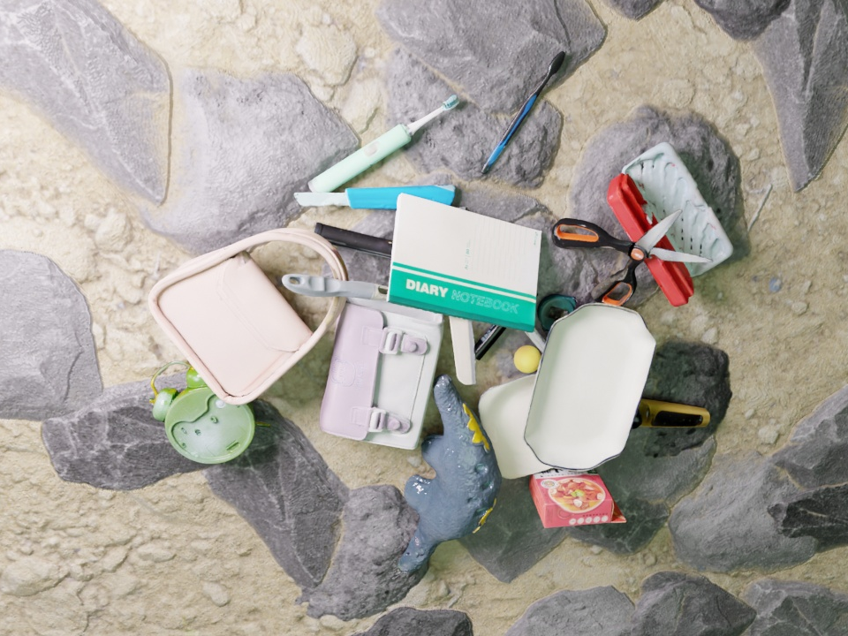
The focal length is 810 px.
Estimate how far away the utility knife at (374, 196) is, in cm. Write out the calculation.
Edges: (296, 201), (455, 196)
True size across the view ≈ 20.9 cm
Apparent size = sqrt((455 - 296)^2 + (201 - 196)^2) = 159 px
Distance from the camera = focal length * true size / apparent size = 810 * 20.9 / 159 = 106.5 cm
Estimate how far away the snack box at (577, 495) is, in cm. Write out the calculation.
Edges: (531, 477), (625, 521)
True size across the view ≈ 15.9 cm
Apparent size = sqrt((625 - 531)^2 + (521 - 477)^2) = 104 px
Distance from the camera = focal length * true size / apparent size = 810 * 15.9 / 104 = 123.8 cm
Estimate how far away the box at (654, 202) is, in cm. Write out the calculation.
Edges: (631, 160), (702, 273)
True size across the view ≈ 18.3 cm
Apparent size = sqrt((702 - 631)^2 + (273 - 160)^2) = 133 px
Distance from the camera = focal length * true size / apparent size = 810 * 18.3 / 133 = 111.5 cm
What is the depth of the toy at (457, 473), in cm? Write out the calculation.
Edges: (452, 383), (398, 569)
True size across the view ≈ 28.5 cm
Apparent size = sqrt((452 - 398)^2 + (569 - 383)^2) = 194 px
Distance from the camera = focal length * true size / apparent size = 810 * 28.5 / 194 = 119.0 cm
